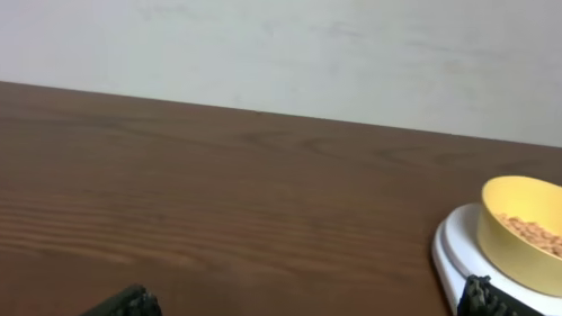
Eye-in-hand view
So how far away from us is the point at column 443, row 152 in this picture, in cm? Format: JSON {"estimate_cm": 55.7}
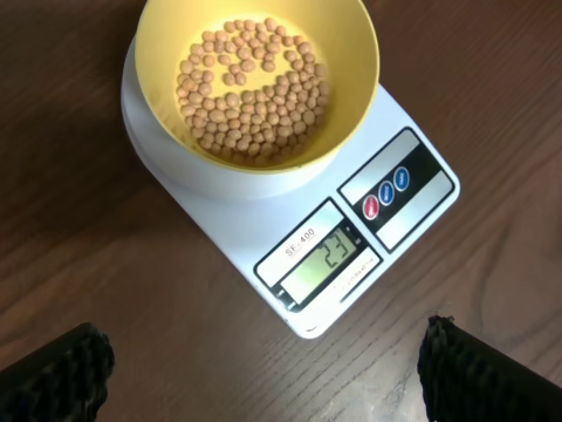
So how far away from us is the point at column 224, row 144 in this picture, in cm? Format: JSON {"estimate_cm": 21.4}
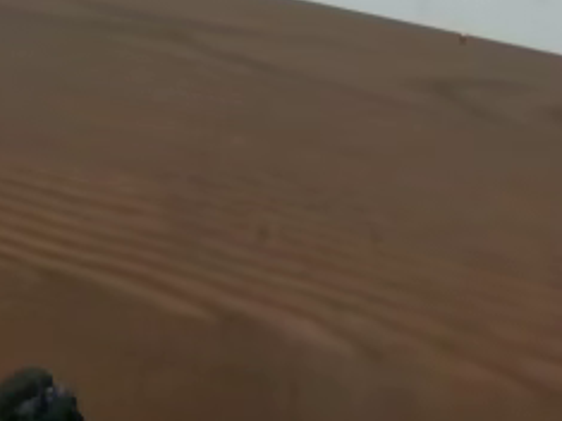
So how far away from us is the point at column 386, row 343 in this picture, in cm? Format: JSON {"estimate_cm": 33.3}
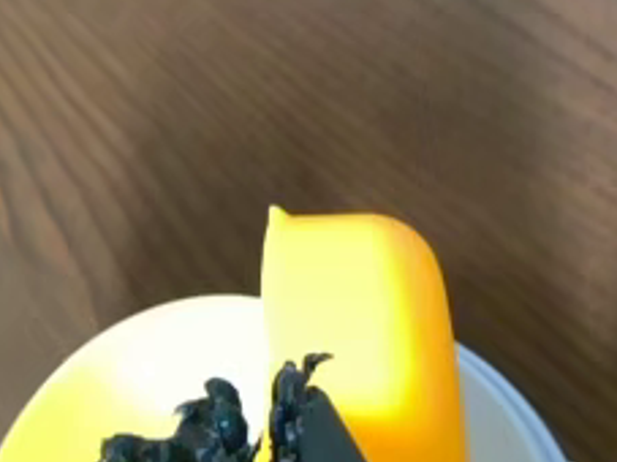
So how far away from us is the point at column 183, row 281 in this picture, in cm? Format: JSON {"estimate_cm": 34.1}
